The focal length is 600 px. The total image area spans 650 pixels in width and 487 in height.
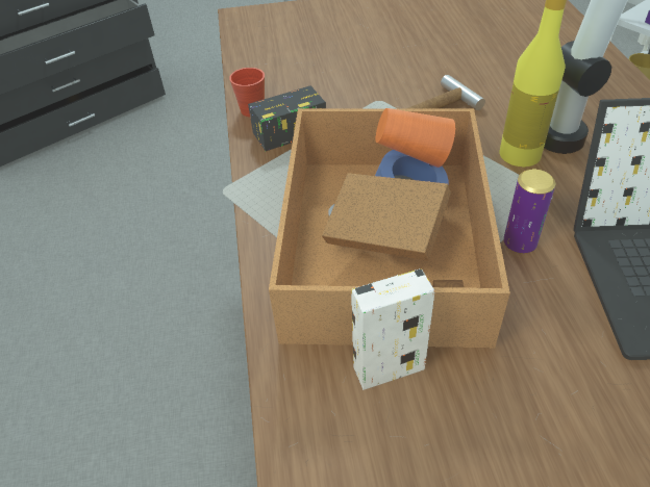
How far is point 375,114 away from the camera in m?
1.017

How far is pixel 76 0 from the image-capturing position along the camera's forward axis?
2.304m

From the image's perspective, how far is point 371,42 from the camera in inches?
55.86

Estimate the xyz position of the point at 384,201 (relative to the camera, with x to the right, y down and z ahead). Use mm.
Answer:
(89, -62, 879)

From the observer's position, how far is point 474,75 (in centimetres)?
129.7

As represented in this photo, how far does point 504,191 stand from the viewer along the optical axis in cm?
103.3

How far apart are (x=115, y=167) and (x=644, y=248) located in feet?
6.711

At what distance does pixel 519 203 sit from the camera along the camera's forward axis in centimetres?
86.7

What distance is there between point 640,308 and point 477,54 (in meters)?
0.748

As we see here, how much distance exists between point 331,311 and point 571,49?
2.058 feet

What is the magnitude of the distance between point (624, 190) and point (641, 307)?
0.605 feet

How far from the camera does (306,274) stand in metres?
0.922

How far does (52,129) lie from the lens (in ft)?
8.155

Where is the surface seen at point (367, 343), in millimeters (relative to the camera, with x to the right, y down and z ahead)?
(50, 119, 708)
